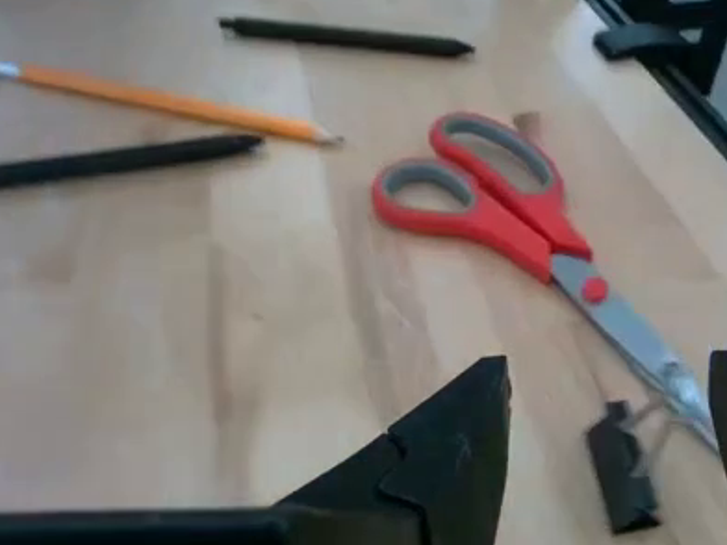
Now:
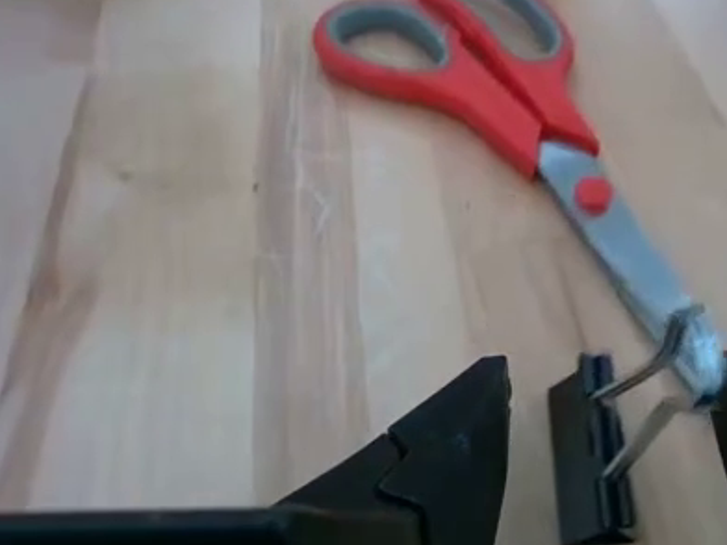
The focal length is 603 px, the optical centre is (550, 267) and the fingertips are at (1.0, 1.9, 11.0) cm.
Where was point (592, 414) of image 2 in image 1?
[620, 440]
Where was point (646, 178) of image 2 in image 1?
[631, 272]
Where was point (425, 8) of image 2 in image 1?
[448, 163]
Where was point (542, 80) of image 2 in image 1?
[544, 208]
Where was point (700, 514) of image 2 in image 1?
[701, 499]
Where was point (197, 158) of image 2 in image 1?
[304, 297]
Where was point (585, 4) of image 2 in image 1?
[562, 139]
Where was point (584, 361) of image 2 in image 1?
[609, 408]
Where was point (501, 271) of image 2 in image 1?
[538, 353]
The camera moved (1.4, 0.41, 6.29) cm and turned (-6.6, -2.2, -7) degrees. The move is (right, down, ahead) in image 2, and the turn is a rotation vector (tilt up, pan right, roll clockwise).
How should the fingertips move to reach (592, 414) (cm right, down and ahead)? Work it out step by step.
Match in image 1: (620, 440)
Lens distortion: small
Without the rotation = (620, 440) rotated by (6.6, 2.2, 7) degrees = (624, 376)
Parallax in y = 376 - 414 = -38 px
Pixels from centre = 376 - 267 = 109 px
Depth = (focal length * move down - pixels from centre * move ahead) / parallax = (603 * 0.41 - 109 * 6.29) / (-38) = (247.23 - 685.61) / (-38) = -438.38 / (-38) = 11.5 cm
Right of the camera = (x - centre x) * depth / focal length = (592 - 550) * 11.5 / 603 = 0.8 cm
Down from the camera = (y - centre y) * depth / focal length = (414 - 267) * 11.5 / 603 = 2.8 cm
From the fingertips = (right, down, depth) - fingertips = (0.8, 2.8, 11.5) - (1.0, 1.9, 11.0) = (-0.2, 0.9, 0.5) cm
Would the fingertips close on that exact spot? maybe
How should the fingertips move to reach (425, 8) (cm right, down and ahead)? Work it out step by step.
Match in image 1: (448, 163)
Lens distortion: small
Without the rotation = (448, 163) rotated by (6.6, 2.2, 7) degrees = (487, 80)
Parallax in y = 80 - 8 = 72 px
Pixels from centre = 80 - 267 = -187 px
Depth = (focal length * move down - pixels from centre * move ahead) / parallax = (603 * 0.41 - (-187) * 6.29) / 72 = (247.23 - (-1176.23)) / 72 = 1423.46 / 72 = 19.8 cm
Right of the camera = (x - centre x) * depth / focal length = (425 - 550) * 19.8 / 603 = -4.1 cm
Down from the camera = (y - centre y) * depth / focal length = (8 - 267) * 19.8 / 603 = -8.5 cm
From the fingertips = (right, down, depth) - fingertips = (-4.1, -8.5, 19.8) - (1.0, 1.9, 11.0) = (-5.1, -10.4, 8.8) cm
Would the fingertips close on that exact spot? no
